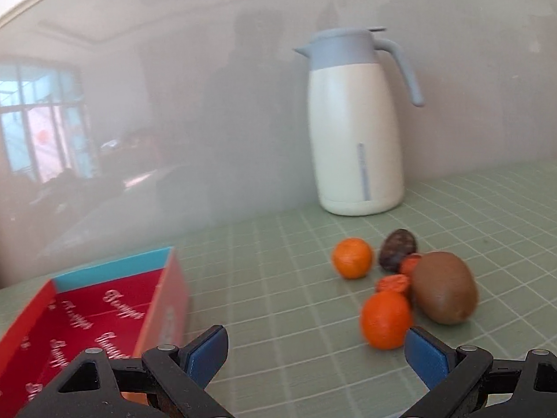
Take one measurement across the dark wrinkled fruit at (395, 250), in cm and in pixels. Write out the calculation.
True size ≈ 4.3 cm
Edges: (381, 267), (411, 233)
Apparent size = √((411 - 381)² + (267 - 233)²) = 45 px
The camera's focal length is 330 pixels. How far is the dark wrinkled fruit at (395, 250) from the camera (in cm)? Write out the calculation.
Depth = focal length · true size / apparent size = 330 · 4.3 / 45 = 31.5 cm
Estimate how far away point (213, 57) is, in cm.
44.2
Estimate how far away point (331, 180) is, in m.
0.451
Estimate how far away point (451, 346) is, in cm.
21.4
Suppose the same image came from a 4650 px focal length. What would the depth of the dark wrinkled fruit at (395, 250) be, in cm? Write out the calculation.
Depth = focal length · true size / apparent size = 4650 · 4.3 / 45 = 444.3 cm
